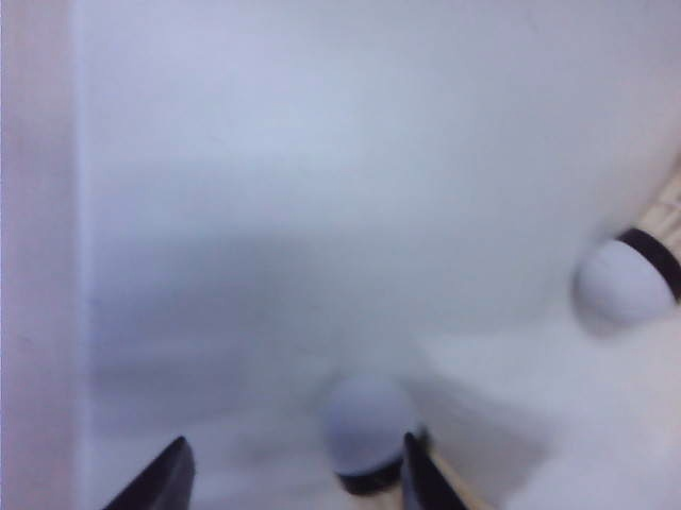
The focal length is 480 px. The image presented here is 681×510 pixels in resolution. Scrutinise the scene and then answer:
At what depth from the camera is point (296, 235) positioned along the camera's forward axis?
125mm

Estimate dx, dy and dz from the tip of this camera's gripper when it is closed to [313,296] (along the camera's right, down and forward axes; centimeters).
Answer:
(0.0, -2.5, 3.5)

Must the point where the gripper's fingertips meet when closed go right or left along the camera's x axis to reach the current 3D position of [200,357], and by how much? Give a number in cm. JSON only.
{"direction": "left", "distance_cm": 2.8}

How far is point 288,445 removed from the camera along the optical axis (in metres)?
0.138

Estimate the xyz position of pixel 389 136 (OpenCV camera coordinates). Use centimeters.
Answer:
(1.1, -3.1, 12.8)

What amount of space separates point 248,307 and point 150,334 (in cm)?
2.4

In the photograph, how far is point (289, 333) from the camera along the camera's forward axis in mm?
130

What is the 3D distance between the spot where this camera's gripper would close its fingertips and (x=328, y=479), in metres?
0.058

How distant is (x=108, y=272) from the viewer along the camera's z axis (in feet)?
0.367

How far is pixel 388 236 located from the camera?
0.134 metres

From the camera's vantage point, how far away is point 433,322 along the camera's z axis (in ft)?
0.478

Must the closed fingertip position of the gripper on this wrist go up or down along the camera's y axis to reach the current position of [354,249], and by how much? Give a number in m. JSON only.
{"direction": "up", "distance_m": 0.038}

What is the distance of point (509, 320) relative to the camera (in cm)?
15.6

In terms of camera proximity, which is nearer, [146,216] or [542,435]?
[146,216]

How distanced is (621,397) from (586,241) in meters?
0.067

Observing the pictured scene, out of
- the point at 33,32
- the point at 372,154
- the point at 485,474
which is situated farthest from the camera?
the point at 485,474

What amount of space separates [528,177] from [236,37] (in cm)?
9.1

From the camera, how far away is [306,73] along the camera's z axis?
0.385ft

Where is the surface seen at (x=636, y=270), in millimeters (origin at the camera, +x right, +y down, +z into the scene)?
(83, 5, 139)

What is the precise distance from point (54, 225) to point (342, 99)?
0.072m

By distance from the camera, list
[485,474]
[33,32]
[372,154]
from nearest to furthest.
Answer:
[33,32]
[372,154]
[485,474]

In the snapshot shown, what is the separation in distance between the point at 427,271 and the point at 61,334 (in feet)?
0.311

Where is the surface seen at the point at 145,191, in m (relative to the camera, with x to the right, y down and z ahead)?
(-0.046, -0.014, 0.111)

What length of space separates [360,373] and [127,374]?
0.062m

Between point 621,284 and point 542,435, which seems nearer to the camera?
point 621,284

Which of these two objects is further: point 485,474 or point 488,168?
point 485,474

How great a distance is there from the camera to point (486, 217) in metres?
0.144
